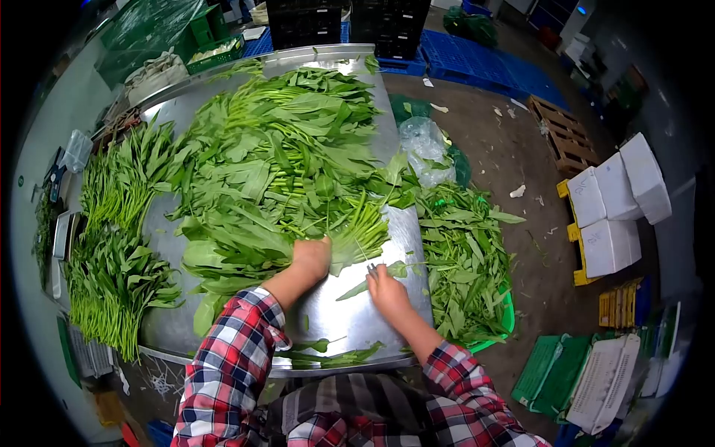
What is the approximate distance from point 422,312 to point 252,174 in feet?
1.653

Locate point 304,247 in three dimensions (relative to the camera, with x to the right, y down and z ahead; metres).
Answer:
(-0.111, 0.045, 0.435)

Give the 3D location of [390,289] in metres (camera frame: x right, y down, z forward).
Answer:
(0.055, 0.128, 0.433)

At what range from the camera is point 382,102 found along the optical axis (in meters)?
0.663

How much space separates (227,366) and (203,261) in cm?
20.0

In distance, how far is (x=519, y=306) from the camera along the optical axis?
4.094ft

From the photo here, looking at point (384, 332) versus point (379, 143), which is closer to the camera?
point (384, 332)

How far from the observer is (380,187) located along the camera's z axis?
0.554m

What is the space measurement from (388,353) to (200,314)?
1.271 ft

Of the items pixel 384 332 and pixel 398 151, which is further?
pixel 398 151

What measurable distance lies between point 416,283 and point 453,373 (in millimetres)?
242

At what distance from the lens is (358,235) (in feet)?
1.641

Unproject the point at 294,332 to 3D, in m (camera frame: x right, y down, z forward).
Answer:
(-0.151, 0.240, 0.454)

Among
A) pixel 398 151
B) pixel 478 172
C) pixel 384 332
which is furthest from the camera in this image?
pixel 478 172

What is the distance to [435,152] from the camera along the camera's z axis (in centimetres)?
96.4

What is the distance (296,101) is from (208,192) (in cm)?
33.5

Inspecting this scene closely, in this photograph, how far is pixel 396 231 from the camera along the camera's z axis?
0.542 m

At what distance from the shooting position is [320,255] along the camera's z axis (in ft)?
1.395

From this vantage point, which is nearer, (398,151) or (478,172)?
(398,151)

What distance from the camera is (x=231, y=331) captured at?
22.6 centimetres

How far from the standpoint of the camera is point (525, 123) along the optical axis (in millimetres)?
1762

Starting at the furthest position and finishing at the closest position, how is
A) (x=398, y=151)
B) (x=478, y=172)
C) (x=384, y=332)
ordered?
(x=478, y=172)
(x=398, y=151)
(x=384, y=332)

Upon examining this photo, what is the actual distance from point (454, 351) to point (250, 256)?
0.371m
